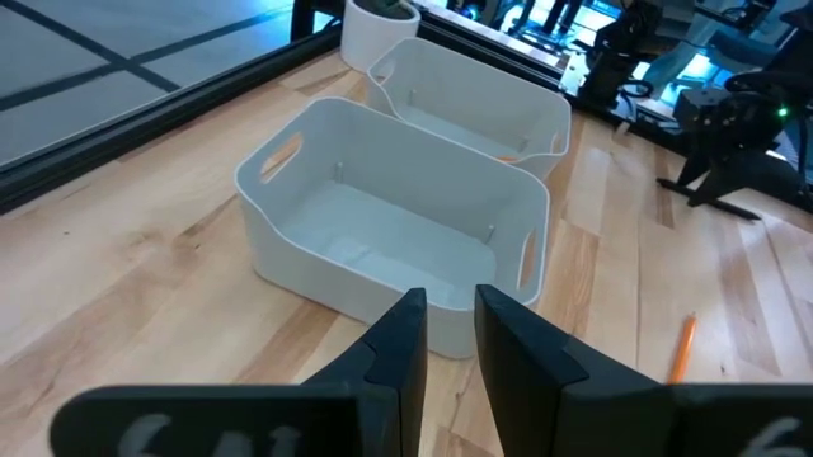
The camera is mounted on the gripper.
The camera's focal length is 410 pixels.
How far must I translate sideways so my jaws align with the orange pencil @ x=681, y=356?
Options: right 21.4cm | left 21.4cm
right 21.4cm
From the tips of the fingers, how far forward along the approach axis is the orange pencil @ x=681, y=356?
Options: 34.8cm | 18.8cm | 64.5cm
18.8cm
Measure how far the orange pencil @ x=681, y=356 sits above or below the gripper's centerline in the wrist view.
Options: up 15.6cm | down 15.6cm
down 15.6cm
